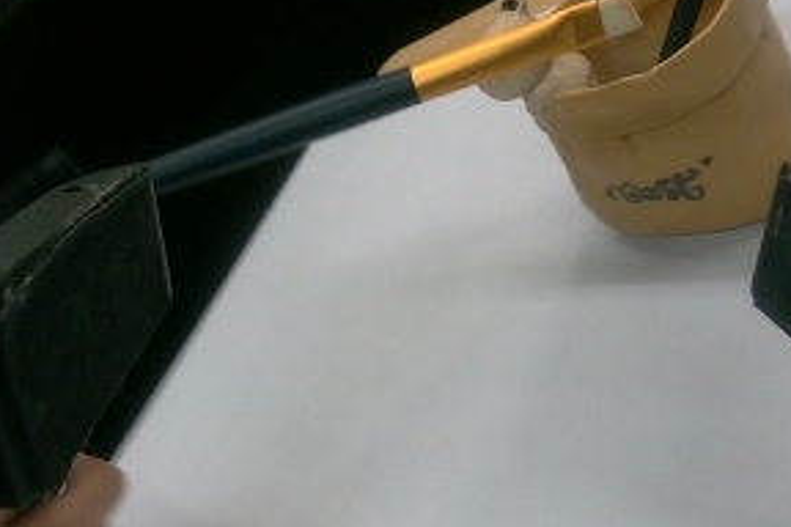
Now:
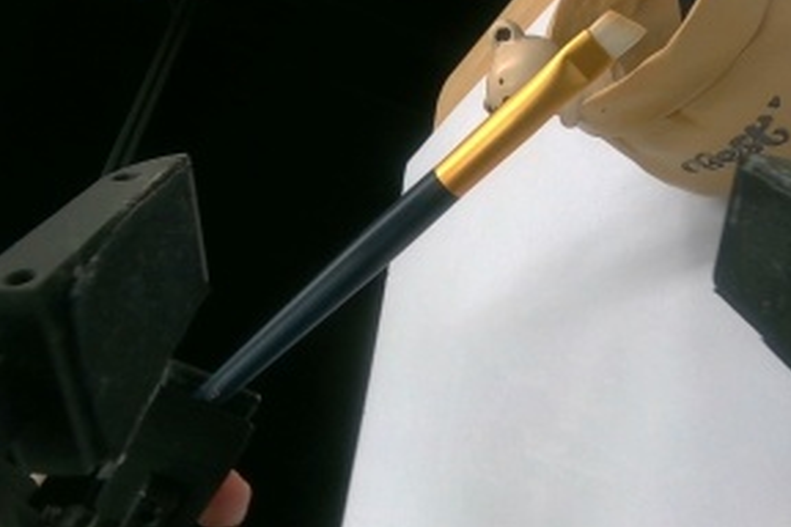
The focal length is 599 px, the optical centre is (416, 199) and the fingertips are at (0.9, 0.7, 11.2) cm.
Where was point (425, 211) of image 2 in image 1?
[383, 101]
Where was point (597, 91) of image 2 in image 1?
[569, 90]
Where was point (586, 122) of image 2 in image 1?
[545, 115]
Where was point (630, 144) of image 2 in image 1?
[572, 150]
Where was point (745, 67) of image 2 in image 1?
[698, 119]
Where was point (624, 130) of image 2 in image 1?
[575, 135]
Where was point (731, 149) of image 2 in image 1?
[654, 188]
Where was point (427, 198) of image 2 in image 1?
[391, 90]
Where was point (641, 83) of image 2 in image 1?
[610, 96]
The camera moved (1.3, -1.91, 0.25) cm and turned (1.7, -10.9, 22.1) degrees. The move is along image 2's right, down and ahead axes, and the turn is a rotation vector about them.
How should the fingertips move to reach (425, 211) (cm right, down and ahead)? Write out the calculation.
Same point in image 1: (383, 101)
Lens distortion: small
Corrected for the turn = (383, 101) rotated by (-1.7, 10.9, -22.1) degrees = (463, 116)
Disparity in y = 116 - 211 = -95 px
Pixels from centre = 116 - 199 = -83 px
Depth = (focal length * move down - pixels from centre * move ahead) / disparity = (599 * (-1.91) - (-83) * 0.25) / (-95) = (-1144.09 - (-20.75)) / (-95) = -1123.34 / (-95) = 11.8 cm
Right of the camera = (x - centre x) * depth / focal length = (425 - 416) * 11.8 / 599 = 0.2 cm
Down from the camera = (y - centre y) * depth / focal length = (211 - 199) * 11.8 / 599 = 0.2 cm
From the fingertips = (right, down, depth) - fingertips = (0.2, 0.2, 11.8) - (0.9, 0.7, 11.2) = (-0.7, -0.5, 0.6) cm
Would closing now pinch that exact spot? maybe
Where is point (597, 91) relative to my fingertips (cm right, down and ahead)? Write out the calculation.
Same point in image 1: (569, 90)
Lens distortion: small
Corrected for the turn = (569, 90) rotated by (-1.7, 10.9, -22.1) degrees = (640, 27)
Disparity in y = 27 - 91 = -64 px
Pixels from centre = 27 - 199 = -172 px
Depth = (focal length * move down - pixels from centre * move ahead) / disparity = (599 * (-1.91) - (-172) * 0.25) / (-64) = (-1144.09 - (-43)) / (-64) = -1101.09 / (-64) = 17.2 cm
Right of the camera = (x - centre x) * depth / focal length = (597 - 416) * 17.2 / 599 = 5.2 cm
Down from the camera = (y - centre y) * depth / focal length = (91 - 199) * 17.2 / 599 = -3.1 cm
From the fingertips = (right, down, depth) - fingertips = (5.2, -3.1, 17.2) - (0.9, 0.7, 11.2) = (4.3, -3.8, 6.0) cm
Would closing now pinch that exact spot? no
